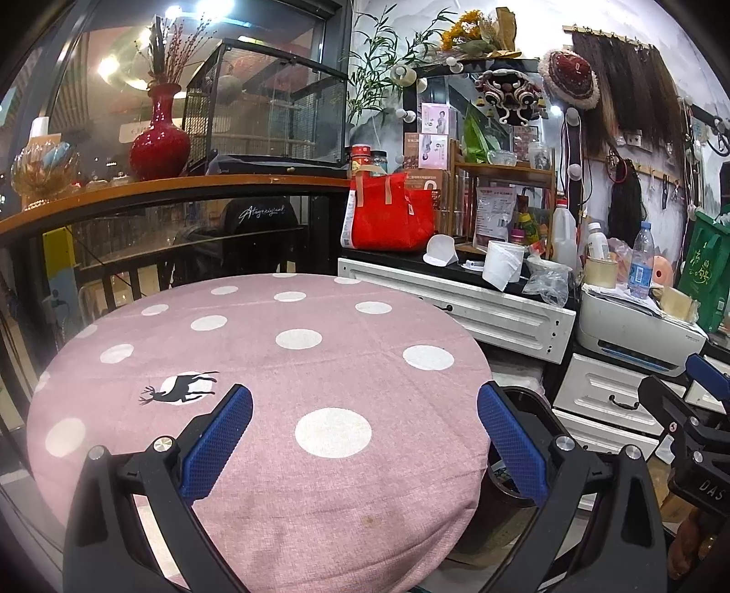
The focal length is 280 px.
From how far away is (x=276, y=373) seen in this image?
1.079 feet

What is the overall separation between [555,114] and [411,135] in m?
0.609

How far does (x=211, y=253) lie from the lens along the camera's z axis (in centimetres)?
124.3

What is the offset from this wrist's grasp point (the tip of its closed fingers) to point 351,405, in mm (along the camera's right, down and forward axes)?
(-15, 69, 152)

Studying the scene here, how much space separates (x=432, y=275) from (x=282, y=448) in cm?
67.2

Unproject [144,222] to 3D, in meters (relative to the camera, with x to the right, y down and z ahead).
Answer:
(-1.054, -0.399, 0.982)

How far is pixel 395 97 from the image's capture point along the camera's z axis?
3.490 ft

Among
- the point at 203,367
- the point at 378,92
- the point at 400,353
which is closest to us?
the point at 203,367

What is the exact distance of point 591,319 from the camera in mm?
513

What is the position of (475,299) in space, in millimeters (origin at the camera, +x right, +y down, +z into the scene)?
(294, -20, 714)

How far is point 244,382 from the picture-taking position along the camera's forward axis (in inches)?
12.03

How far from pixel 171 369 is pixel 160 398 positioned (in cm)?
6.5

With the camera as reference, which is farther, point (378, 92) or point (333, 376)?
point (378, 92)

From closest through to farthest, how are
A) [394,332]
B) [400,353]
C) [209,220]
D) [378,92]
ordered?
[400,353], [394,332], [378,92], [209,220]

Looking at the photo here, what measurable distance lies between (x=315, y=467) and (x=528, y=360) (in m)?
0.784

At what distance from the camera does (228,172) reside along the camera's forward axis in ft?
2.097

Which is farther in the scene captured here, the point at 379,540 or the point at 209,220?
the point at 209,220

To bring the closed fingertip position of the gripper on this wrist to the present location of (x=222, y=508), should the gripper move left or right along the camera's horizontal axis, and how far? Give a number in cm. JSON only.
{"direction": "left", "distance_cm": 10.6}

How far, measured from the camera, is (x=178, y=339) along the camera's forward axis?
0.384 metres

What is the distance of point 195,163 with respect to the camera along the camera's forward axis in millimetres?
703

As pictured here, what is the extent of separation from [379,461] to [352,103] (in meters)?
1.463

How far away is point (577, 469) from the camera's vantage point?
0.170 ft

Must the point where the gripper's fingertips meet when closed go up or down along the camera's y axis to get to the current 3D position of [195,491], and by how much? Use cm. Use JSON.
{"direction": "down", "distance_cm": 2.0}

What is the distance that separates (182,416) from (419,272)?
0.719 m

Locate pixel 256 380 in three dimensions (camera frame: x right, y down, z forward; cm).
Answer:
(-13.2, 8.9, 31.3)

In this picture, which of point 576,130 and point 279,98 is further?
point 279,98

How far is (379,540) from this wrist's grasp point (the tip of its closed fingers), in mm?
123
